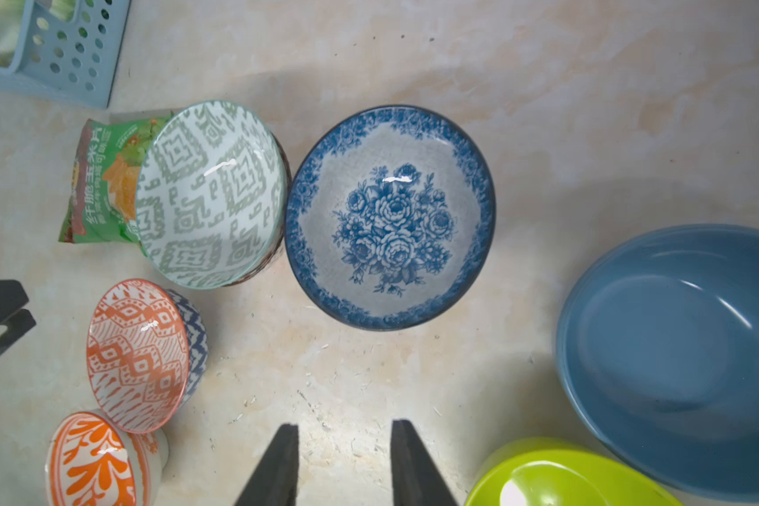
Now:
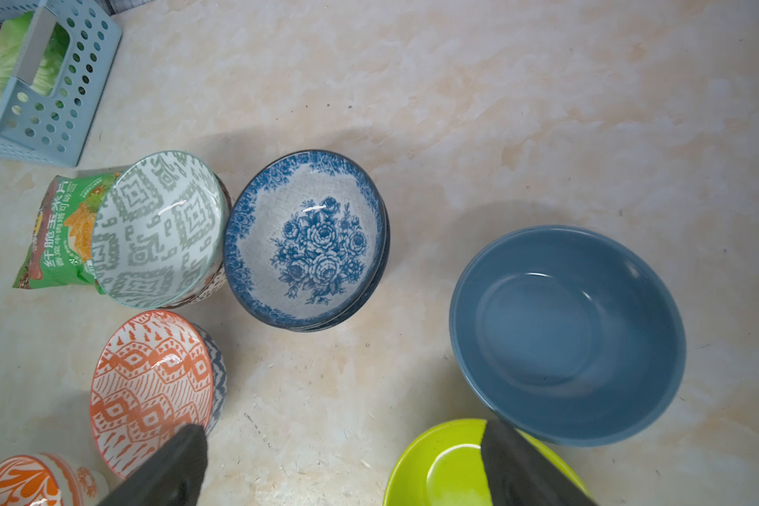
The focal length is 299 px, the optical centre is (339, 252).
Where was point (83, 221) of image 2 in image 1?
[121, 175]
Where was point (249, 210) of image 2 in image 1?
[313, 179]
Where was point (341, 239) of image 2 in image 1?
[418, 217]
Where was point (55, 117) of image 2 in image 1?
[80, 48]
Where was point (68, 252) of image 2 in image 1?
[110, 209]
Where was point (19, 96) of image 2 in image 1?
[39, 22]
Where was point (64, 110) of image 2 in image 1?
[88, 39]
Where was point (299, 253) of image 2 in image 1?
[364, 229]
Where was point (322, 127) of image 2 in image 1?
[392, 68]
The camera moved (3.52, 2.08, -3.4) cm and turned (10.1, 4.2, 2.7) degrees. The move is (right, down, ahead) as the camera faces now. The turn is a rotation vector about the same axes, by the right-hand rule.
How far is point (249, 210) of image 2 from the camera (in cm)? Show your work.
Match in image 1: (313, 179)
Lens distortion: small
Corrected for the turn = (313, 179) rotated by (-10.1, -4.2, -2.7) degrees = (290, 234)
Parallax in x = 290 - 249 = 41 px
Pixels from centre = 290 - 339 = -49 px
Depth = (focal length · move right - pixels from centre · move ahead) / parallax = (299 · 3.52 - (-49) · (-3.4)) / 41 = (1052.48 - 166.6) / 41 = 885.88 / 41 = 21.6 cm
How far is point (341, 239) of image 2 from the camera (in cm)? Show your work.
Match in image 1: (418, 217)
Lens distortion: small
Corrected for the turn = (418, 217) rotated by (-10.1, -4.2, -2.7) degrees = (394, 267)
Parallax in x = 394 - 341 = 53 px
Pixels from centre = 394 - 339 = 55 px
Depth = (focal length · move right - pixels from centre · move ahead) / parallax = (299 · 3.52 - 55 · (-3.4)) / 53 = (1052.48 - (-187)) / 53 = 1239.48 / 53 = 23.4 cm
